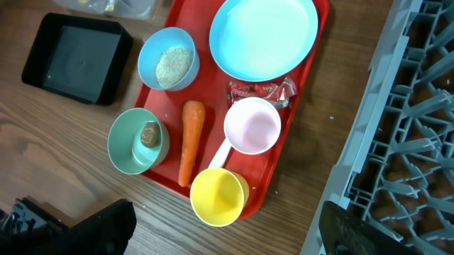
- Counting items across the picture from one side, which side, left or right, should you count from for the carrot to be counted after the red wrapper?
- Right
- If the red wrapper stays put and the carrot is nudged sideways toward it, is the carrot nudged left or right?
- Right
